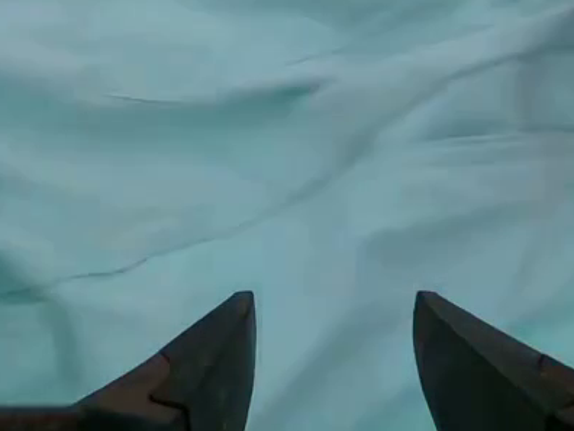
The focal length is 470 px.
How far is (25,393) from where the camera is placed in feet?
0.719

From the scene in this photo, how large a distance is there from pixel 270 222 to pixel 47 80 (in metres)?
0.140

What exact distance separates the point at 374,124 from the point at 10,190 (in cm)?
19.2

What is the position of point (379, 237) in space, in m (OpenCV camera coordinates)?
(0.044, 0.010, 0.224)

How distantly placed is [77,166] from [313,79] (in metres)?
0.133

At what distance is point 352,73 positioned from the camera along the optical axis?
0.253 m

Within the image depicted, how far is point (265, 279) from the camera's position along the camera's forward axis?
0.736ft

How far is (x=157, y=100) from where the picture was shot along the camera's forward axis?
251 millimetres

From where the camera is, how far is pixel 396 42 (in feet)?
0.850

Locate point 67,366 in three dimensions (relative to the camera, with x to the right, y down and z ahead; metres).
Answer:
(-0.105, 0.072, 0.221)

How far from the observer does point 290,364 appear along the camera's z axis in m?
0.209

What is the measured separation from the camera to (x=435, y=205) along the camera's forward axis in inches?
8.84

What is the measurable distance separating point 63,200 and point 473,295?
206 millimetres

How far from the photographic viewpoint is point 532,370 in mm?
68

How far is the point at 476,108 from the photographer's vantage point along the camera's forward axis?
9.40 inches

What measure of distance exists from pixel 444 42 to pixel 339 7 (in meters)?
0.062

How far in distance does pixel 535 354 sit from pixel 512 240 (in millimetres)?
153

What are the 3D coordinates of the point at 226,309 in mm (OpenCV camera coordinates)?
(-12, 19, 92)
